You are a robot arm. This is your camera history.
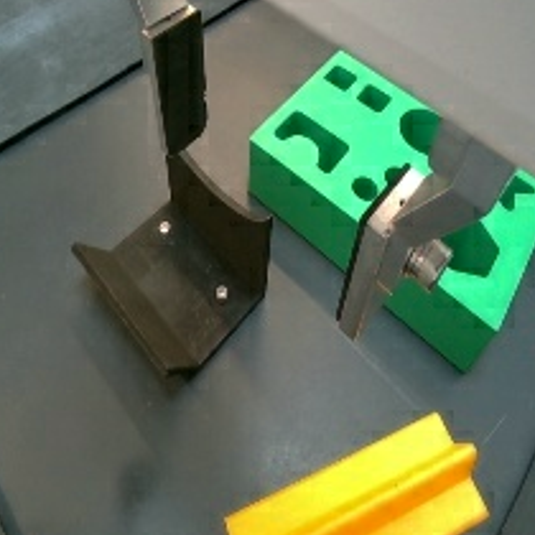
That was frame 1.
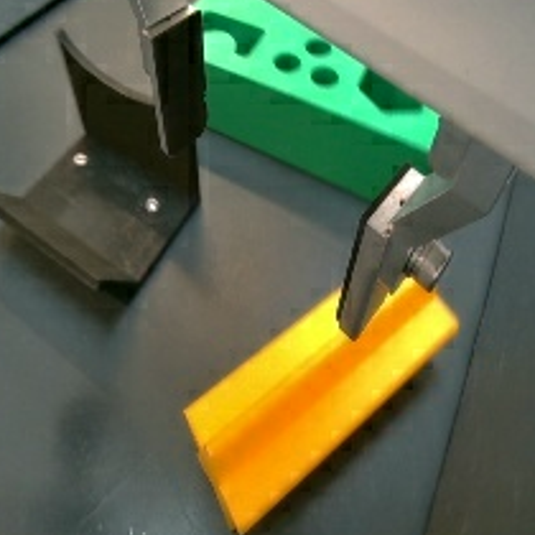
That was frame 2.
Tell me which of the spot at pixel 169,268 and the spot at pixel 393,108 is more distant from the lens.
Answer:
The spot at pixel 393,108
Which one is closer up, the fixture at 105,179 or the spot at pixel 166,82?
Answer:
The spot at pixel 166,82
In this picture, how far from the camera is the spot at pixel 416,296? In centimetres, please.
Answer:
23 cm
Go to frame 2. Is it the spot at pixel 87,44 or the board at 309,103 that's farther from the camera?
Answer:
The spot at pixel 87,44
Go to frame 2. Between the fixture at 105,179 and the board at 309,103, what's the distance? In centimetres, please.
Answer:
17 cm
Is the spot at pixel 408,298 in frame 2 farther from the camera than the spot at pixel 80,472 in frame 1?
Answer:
No
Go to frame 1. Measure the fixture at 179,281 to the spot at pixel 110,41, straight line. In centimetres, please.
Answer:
27 cm
